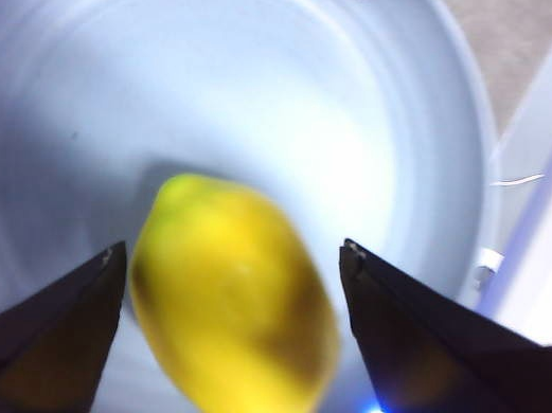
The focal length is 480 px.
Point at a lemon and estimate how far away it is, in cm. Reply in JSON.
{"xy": [232, 311], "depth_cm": 13.2}
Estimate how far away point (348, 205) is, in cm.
19.0
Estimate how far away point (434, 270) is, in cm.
19.0
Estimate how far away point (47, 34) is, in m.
0.165
